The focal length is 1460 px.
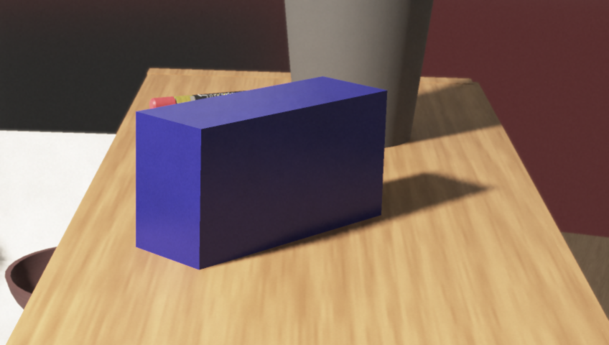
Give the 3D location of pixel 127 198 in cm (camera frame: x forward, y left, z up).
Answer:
(60.9, 7.4, -1.1)

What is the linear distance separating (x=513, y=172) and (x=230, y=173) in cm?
18.8

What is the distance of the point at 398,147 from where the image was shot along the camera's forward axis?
27.78 inches

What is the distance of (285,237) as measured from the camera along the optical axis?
0.56m

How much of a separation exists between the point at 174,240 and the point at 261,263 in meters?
0.03

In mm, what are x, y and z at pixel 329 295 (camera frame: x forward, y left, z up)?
(504, -9, -42)

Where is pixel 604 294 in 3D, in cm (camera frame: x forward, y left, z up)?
(446.1, -91.7, -37.2)

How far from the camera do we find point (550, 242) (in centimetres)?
56.9

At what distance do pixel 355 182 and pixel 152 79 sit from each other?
287mm

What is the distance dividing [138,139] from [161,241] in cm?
3.8

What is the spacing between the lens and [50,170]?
85.2cm

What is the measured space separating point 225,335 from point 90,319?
46mm

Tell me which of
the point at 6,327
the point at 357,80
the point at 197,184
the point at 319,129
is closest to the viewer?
the point at 197,184

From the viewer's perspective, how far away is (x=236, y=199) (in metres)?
0.53

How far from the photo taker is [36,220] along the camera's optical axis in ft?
2.82

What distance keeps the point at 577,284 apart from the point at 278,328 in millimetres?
118

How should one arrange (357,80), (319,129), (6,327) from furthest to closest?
(6,327), (357,80), (319,129)

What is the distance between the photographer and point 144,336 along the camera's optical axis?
462 mm

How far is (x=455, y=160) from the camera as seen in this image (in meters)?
0.69

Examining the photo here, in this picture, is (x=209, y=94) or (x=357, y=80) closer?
(x=357, y=80)

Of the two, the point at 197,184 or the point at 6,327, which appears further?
the point at 6,327

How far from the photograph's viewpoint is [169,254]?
534 millimetres
